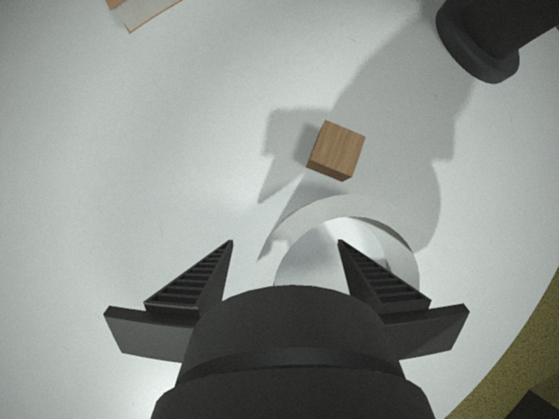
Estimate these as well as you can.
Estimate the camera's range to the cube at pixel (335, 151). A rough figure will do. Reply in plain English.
Estimated at 6 in.
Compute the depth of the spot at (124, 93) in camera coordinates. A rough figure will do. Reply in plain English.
Looks like 7 in.
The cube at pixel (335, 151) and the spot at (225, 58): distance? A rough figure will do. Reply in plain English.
roughly 4 in
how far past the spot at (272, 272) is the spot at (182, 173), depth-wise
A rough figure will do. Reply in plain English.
Around 2 in deeper.
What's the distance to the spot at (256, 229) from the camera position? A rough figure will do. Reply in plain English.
Maybe 7 in.
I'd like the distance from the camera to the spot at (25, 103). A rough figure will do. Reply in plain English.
The camera is 7 in from the spot at (25, 103).
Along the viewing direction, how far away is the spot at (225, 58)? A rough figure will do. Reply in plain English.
Close to 7 in.
